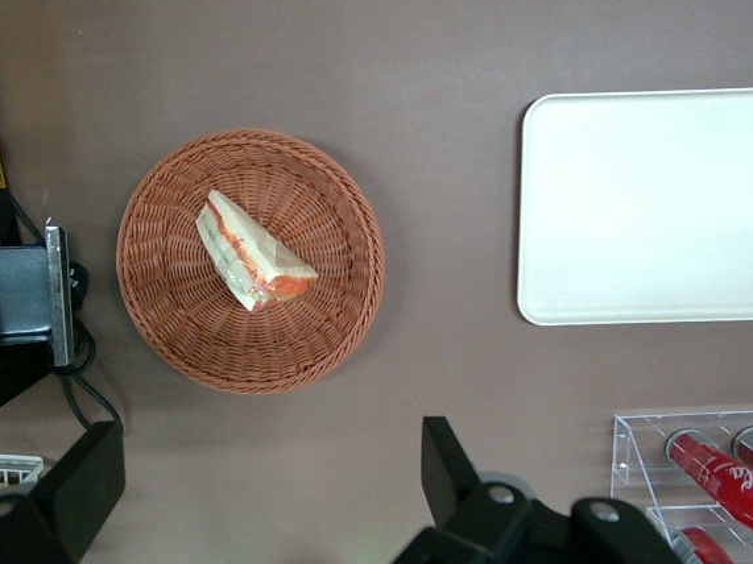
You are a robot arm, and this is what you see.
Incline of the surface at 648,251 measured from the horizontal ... 0 degrees
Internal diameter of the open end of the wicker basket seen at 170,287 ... 27.4 cm
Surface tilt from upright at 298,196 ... 87 degrees
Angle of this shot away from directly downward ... 14 degrees
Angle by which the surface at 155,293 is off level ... 59 degrees
